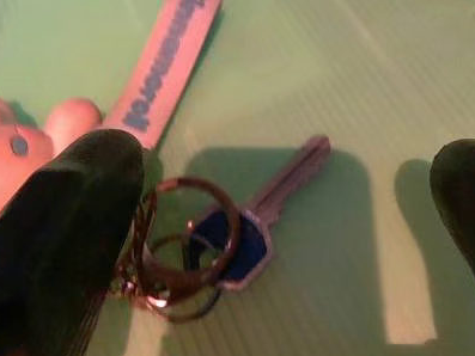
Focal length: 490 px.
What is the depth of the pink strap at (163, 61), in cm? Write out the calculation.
Physical size ≈ 1.5 cm
Edge pixels: (142, 51), (190, 75)
Size in the image = sqrt((190 - 142)^2 + (75 - 51)^2) = 54 px
Depth = focal length * physical size / size in the image = 490 * 1.5 / 54 = 13.6 cm
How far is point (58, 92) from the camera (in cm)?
14.8
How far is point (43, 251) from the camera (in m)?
0.063
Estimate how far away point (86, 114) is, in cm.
12.4
